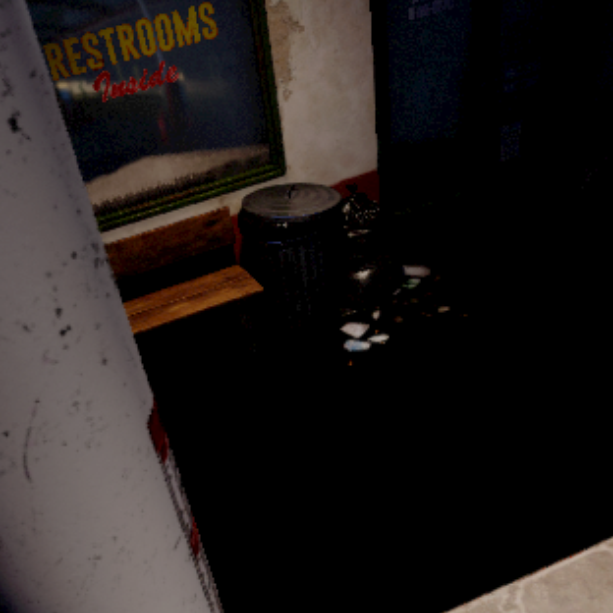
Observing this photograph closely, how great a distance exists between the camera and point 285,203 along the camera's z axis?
13.8 ft

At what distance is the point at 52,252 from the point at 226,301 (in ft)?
12.2

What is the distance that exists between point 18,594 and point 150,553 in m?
0.15

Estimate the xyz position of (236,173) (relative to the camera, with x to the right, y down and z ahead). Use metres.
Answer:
(-0.53, -0.93, 4.59)

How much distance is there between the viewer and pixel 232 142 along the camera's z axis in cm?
449

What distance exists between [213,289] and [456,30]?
258 centimetres

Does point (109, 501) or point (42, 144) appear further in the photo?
point (109, 501)

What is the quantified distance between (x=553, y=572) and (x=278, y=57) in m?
3.43

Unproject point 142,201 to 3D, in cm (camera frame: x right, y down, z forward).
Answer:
(-117, -72, 436)

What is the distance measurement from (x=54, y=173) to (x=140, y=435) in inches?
11.2

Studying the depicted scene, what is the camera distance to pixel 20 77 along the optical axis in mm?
471

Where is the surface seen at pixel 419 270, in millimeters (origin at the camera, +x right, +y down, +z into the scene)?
(848, -263, 5204)

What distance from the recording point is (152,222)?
440 centimetres

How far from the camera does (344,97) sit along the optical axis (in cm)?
467

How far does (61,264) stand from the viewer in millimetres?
519

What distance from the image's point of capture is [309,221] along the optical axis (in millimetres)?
4099

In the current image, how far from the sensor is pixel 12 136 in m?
0.46

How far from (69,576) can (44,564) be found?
0.11ft

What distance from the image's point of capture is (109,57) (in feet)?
12.8
